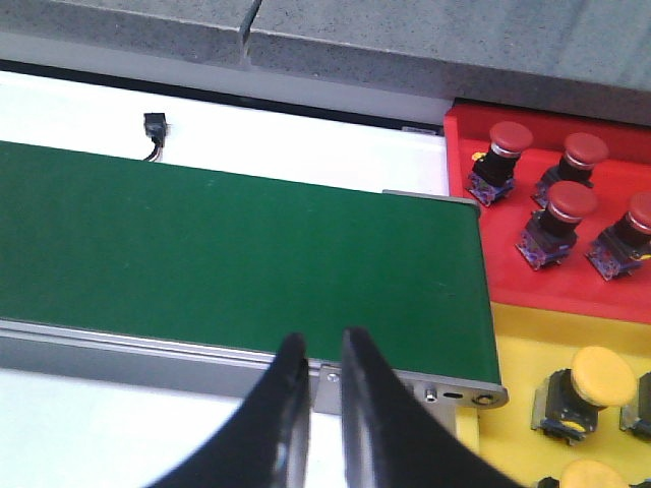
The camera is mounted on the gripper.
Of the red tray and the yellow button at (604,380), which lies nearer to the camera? yellow button
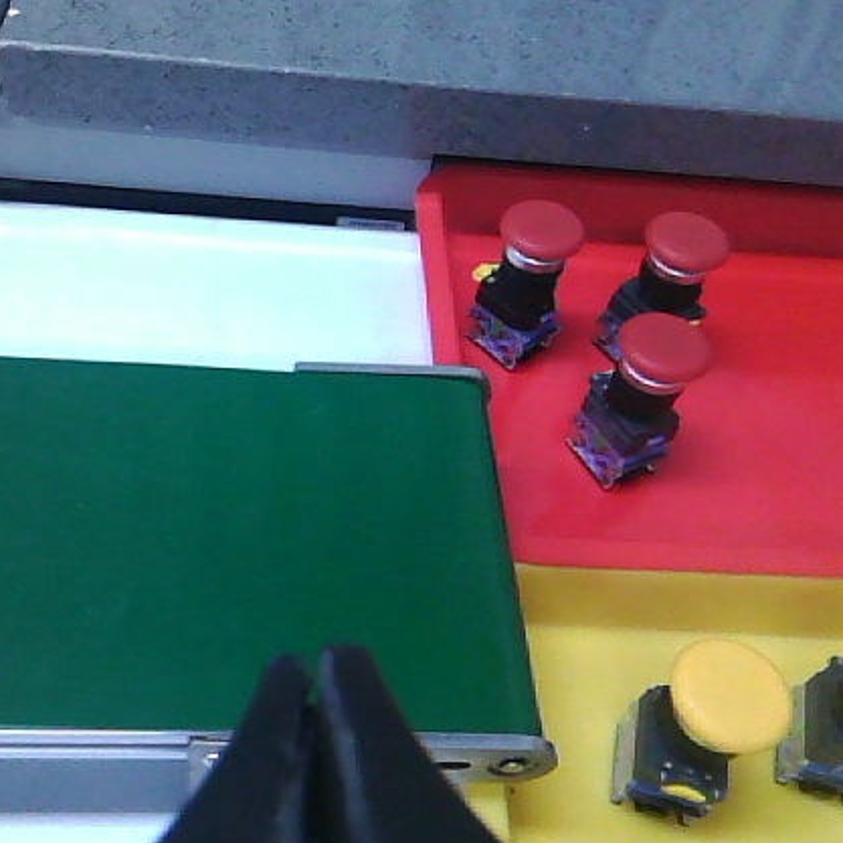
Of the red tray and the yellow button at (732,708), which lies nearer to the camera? yellow button
